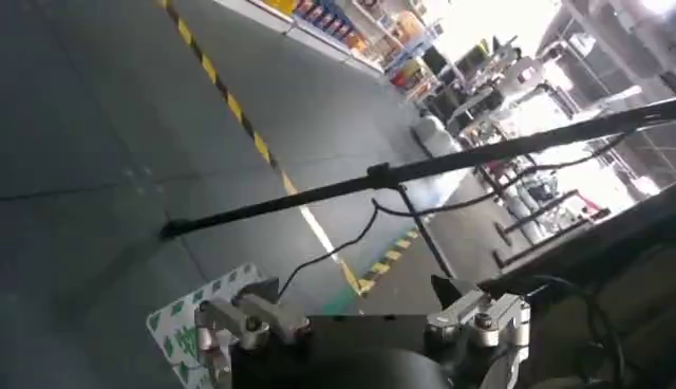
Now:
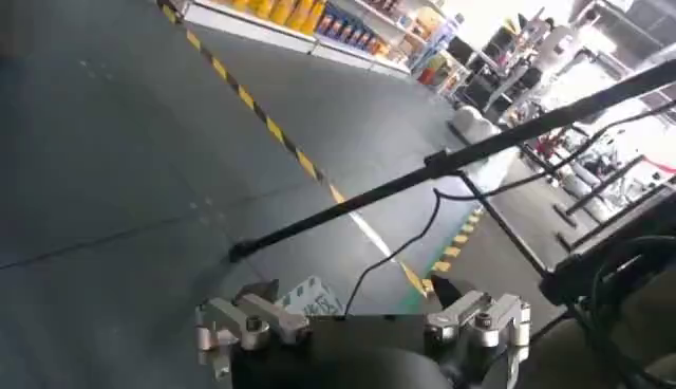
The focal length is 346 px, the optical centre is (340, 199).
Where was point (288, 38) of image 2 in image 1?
[264, 14]
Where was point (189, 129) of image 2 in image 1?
[139, 91]
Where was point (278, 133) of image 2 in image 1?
[237, 112]
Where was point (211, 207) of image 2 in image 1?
[151, 179]
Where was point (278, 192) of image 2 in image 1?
[227, 173]
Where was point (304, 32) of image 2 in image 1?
[282, 11]
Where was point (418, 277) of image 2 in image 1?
[355, 276]
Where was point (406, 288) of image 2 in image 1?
[341, 285]
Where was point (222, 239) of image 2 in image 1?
[157, 213]
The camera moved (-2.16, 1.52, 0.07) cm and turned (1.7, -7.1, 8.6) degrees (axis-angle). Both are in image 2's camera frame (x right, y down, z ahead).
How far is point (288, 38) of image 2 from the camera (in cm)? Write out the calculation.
In image 1: (264, 14)
Lens distortion: small
Without the rotation = (264, 14) rotated by (-1.7, 7.1, -8.6) degrees = (284, 41)
Parallax in x = 284 - 288 = -4 px, too small to triangulate
Depth by eye ≈ 200.2 cm
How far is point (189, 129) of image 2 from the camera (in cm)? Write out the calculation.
In image 1: (139, 91)
Lens distortion: small
Without the rotation = (139, 91) rotated by (-1.7, 7.1, -8.6) degrees = (182, 134)
Parallax in x = 182 - 189 = -7 px, too small to triangulate
Depth by eye ≈ 95.1 cm
